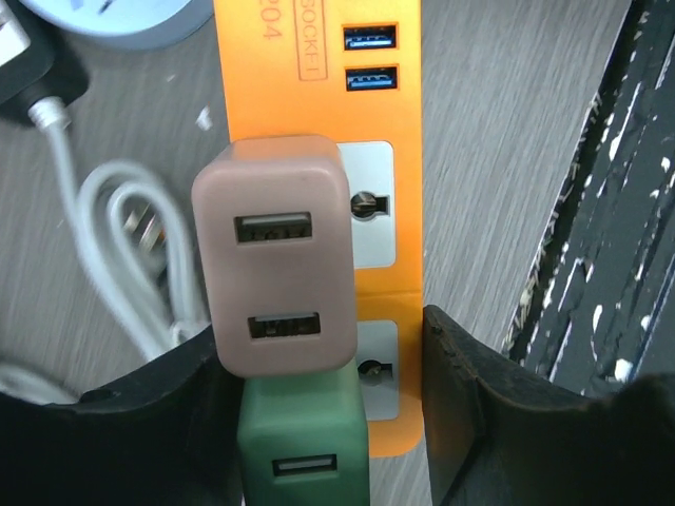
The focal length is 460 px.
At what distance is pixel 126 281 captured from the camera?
20.9cm

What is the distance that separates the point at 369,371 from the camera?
0.410ft

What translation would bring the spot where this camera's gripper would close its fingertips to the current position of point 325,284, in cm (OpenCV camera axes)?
(-0.2, -1.3, -6.8)

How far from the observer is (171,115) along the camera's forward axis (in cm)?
23.9

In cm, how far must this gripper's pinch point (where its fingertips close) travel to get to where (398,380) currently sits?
3.3

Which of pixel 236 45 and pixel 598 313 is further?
pixel 598 313

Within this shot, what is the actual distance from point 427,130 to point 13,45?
0.198 meters

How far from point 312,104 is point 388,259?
4.2cm

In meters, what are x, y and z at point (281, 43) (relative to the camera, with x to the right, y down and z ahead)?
(-0.013, -0.047, 0.101)

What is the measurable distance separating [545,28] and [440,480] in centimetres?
22.4

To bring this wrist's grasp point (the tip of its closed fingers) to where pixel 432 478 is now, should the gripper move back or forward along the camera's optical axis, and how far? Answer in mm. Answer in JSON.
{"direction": "back", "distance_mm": 34}

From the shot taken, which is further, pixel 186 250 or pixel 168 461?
pixel 186 250

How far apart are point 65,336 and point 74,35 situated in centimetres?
16.1

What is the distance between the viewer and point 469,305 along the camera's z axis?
0.808ft

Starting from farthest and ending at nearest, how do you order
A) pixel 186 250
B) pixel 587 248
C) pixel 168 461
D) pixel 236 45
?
pixel 587 248 → pixel 186 250 → pixel 236 45 → pixel 168 461

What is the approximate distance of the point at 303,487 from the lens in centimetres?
9.0

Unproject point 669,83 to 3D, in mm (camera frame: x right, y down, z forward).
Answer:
(171, -87, 231)

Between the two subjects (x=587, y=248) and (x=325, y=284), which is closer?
(x=325, y=284)

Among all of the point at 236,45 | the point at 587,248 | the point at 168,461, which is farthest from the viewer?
the point at 587,248

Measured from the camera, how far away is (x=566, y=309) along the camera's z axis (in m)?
0.245

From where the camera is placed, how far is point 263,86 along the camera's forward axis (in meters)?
0.104

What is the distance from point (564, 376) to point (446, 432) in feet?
0.597

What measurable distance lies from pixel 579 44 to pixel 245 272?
0.233 metres

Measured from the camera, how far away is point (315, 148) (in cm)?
8.8

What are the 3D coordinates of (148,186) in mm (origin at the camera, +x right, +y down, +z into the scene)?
(-86, -30, 207)

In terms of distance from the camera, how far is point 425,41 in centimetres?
23.2

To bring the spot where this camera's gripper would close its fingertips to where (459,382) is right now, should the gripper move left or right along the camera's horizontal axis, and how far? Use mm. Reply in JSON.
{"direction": "right", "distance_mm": 24}
